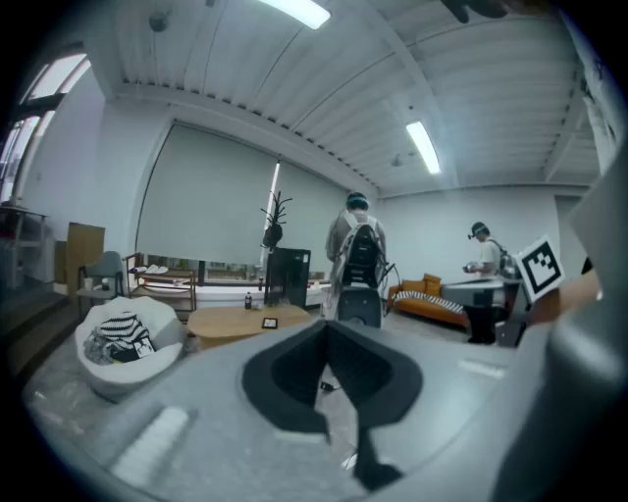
Question: If you measured straight from the spot at pixel (x=292, y=125) to the spot at pixel (x=302, y=251) with a ruler, what would you get?
Answer: 1.81 meters

Question: If you measured straight from the spot at pixel (x=228, y=289) to the spot at pixel (x=310, y=208) with a ruler, what would you get?
Answer: 1.79 meters

Question: If you measured straight from the spot at pixel (x=208, y=248) to the spot at pixel (x=361, y=151) with a ruler, what would you get?
Answer: 2.68 meters

Question: Depth ordering question: the spot at pixel (x=310, y=208) in front of the spot at pixel (x=208, y=248) relative to the camera?
Answer: Nope

Question: Compared to the spot at pixel (x=354, y=222), how much farther from the lens is the spot at pixel (x=292, y=125)?
Answer: 0.64 meters

Question: The spot at pixel (x=361, y=151) — depth?
Answer: 2.15 meters

